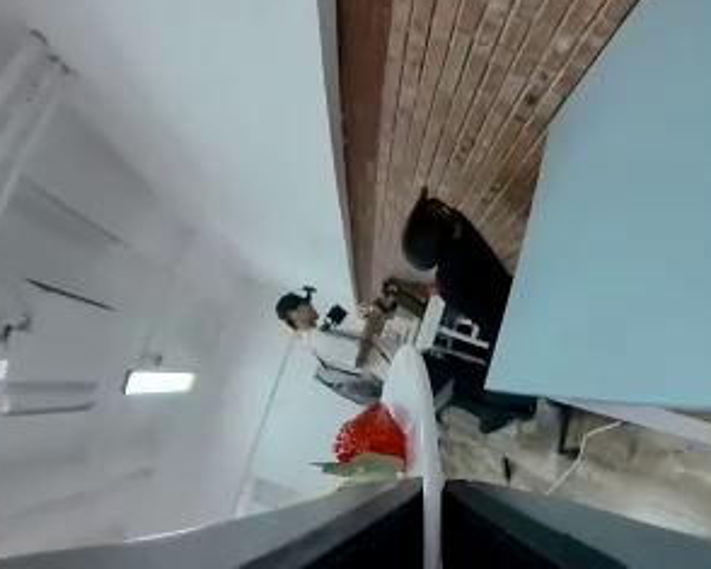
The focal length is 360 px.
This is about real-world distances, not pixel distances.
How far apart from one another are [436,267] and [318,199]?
3.256ft

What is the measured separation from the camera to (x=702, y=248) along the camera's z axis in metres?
0.25

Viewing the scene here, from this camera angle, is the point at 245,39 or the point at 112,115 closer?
the point at 245,39

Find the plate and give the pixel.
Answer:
(426, 480)

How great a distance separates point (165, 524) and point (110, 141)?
4.66m

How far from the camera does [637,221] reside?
0.38 metres

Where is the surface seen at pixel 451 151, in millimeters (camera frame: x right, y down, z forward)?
(350, -513, 1310)

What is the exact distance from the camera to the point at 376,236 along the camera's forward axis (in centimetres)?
245.7

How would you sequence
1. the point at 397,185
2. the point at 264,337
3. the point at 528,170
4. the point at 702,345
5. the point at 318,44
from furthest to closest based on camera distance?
1. the point at 264,337
2. the point at 397,185
3. the point at 528,170
4. the point at 318,44
5. the point at 702,345

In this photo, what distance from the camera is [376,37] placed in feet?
3.14

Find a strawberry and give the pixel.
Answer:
(366, 441)

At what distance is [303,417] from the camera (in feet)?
14.97

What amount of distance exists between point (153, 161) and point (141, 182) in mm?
564

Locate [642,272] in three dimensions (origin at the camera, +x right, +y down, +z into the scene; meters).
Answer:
(0.333, -0.017, 0.344)

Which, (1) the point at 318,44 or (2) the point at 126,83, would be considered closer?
(1) the point at 318,44

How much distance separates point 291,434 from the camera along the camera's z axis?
452.5 cm

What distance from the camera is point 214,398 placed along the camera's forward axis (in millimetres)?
4588

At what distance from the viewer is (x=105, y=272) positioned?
261.6 centimetres

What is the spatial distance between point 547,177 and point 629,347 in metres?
0.64
